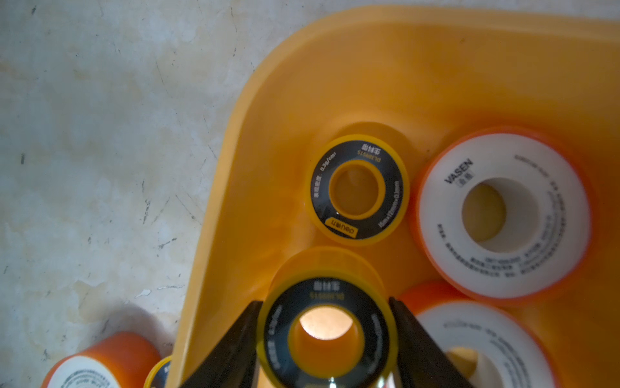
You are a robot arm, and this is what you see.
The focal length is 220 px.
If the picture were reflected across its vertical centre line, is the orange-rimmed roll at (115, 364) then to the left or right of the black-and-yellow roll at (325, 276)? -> Right
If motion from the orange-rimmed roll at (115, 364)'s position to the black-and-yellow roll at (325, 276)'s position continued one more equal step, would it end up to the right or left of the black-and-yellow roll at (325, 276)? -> Right
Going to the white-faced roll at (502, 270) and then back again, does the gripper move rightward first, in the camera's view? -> Yes
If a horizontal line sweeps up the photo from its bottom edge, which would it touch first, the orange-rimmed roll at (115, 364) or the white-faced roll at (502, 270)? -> The orange-rimmed roll
